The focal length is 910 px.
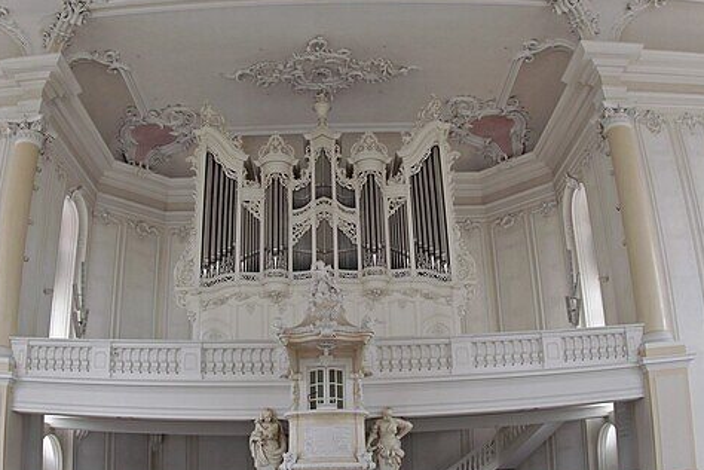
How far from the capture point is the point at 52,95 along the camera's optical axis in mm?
17503

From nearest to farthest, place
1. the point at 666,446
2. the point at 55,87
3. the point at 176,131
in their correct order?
the point at 666,446 < the point at 55,87 < the point at 176,131

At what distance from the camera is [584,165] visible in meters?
19.2

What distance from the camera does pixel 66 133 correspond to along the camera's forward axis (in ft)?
61.6

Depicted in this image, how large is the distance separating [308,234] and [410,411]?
422 cm

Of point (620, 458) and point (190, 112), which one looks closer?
point (620, 458)

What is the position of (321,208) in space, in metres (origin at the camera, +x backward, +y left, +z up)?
(-17.75, 0.61, 0.51)

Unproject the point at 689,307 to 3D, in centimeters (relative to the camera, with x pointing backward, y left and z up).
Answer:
(-1599, -585, -125)

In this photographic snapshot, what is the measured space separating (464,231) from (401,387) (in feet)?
25.4

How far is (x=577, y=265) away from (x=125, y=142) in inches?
415

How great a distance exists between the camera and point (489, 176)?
2209 centimetres

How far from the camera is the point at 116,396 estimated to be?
49.7 ft

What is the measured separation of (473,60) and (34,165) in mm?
8981

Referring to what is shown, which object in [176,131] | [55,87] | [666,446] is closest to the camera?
[666,446]

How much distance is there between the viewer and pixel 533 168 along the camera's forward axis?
2159cm

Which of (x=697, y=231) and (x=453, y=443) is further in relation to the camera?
(x=453, y=443)

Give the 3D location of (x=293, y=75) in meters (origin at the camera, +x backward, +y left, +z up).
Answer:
(-19.12, 1.25, 3.37)

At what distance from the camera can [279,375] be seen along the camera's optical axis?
15126 mm

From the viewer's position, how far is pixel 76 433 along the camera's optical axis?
737 inches

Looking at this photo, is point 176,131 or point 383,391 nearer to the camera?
point 383,391

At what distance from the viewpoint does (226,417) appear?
15.0 metres

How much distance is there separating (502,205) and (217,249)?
774 cm

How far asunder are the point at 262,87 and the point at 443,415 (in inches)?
327
